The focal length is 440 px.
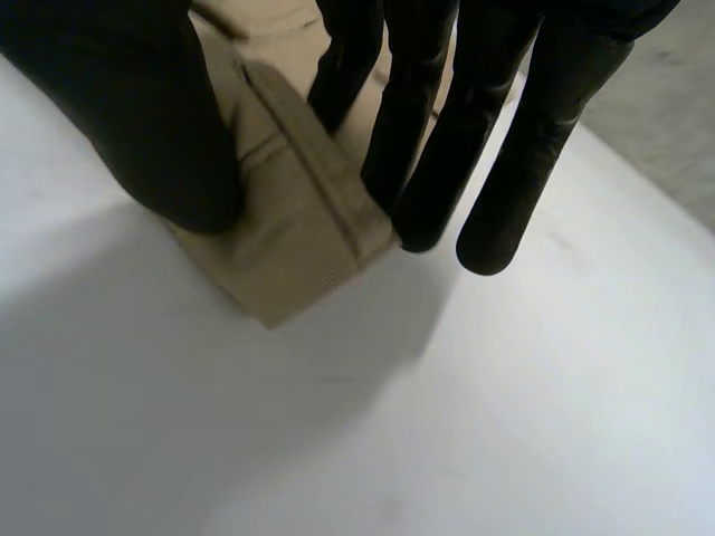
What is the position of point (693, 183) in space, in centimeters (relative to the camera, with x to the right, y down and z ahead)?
(42.3, -10.1, 54.3)

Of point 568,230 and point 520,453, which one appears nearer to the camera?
point 520,453

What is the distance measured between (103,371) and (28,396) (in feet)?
0.045

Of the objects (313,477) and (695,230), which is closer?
(313,477)

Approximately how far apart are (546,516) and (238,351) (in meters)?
0.105

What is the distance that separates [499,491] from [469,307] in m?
0.069

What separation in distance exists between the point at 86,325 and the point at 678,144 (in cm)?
65.0

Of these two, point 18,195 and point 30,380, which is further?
point 18,195

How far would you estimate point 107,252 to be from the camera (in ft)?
0.371

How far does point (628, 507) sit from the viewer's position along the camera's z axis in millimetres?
152

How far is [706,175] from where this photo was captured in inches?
21.01

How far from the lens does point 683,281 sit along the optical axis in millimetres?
345

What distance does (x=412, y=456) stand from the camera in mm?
121

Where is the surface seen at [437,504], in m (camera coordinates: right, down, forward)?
(0.022, 0.064, 0.116)

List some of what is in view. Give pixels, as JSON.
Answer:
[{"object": "tan cloth", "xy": [292, 223]}]

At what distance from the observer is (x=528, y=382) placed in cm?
16.6

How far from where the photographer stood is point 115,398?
93 mm

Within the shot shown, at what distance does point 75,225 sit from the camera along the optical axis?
11.4 centimetres
